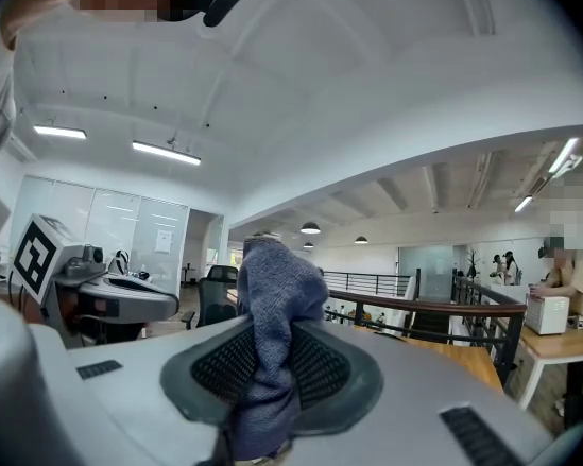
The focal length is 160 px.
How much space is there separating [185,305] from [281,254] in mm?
4248

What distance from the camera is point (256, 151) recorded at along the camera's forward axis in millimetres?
3218

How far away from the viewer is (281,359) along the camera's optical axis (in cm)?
7.8

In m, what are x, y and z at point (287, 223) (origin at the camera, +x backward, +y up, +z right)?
(-7.428, 0.443, -0.194)

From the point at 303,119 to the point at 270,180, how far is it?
1.187m

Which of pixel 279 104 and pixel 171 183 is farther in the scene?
pixel 171 183

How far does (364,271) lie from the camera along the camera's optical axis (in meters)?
5.901

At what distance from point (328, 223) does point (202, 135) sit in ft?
19.100

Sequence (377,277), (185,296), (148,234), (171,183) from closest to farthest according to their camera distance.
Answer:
(148,234), (171,183), (185,296), (377,277)

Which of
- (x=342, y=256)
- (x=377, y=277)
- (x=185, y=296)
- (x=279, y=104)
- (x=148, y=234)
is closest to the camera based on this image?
(x=279, y=104)

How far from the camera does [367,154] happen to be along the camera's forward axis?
1439 mm

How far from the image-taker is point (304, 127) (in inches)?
89.48

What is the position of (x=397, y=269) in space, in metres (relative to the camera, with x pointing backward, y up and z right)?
(-5.224, -1.287, 3.862)

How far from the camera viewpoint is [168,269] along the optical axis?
2.813m

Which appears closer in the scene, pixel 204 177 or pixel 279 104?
pixel 279 104

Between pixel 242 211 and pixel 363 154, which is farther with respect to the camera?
pixel 242 211

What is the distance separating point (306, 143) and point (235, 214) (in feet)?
7.858

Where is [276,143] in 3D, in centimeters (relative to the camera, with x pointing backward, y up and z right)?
(-281.4, 170.2, -26.3)

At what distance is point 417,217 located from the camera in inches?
194.22

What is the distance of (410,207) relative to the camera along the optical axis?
508.4cm

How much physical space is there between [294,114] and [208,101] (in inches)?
57.60

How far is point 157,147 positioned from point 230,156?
1617 millimetres

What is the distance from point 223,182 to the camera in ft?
12.128
